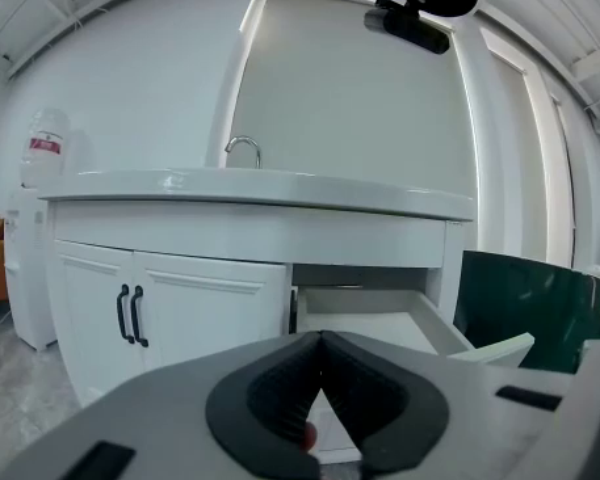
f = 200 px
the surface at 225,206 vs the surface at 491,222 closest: the surface at 225,206
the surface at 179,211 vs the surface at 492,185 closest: the surface at 179,211
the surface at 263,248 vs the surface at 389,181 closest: the surface at 263,248
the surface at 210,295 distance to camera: 31 cm
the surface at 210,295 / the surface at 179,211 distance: 15 cm
